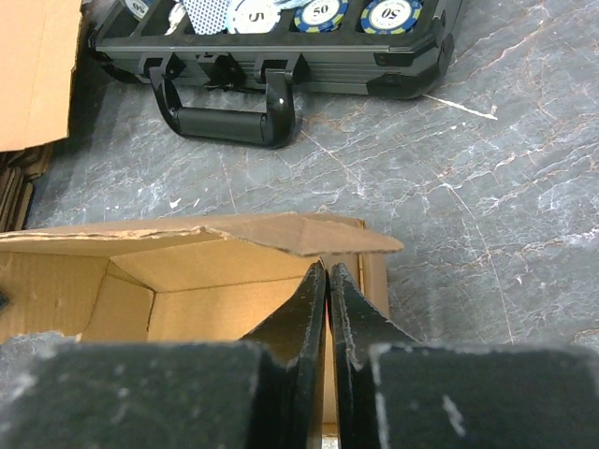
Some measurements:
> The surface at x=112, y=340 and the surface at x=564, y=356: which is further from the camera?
The surface at x=112, y=340 sits farther back.
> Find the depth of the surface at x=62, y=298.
Its depth is about 236 mm.
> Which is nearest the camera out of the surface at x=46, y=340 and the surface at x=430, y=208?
Looks like the surface at x=430, y=208.
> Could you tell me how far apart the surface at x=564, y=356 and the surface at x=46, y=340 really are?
That's roughly 391 mm.
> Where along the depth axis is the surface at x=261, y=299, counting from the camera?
Maybe 266 mm.
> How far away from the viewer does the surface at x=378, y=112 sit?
About 299 mm.
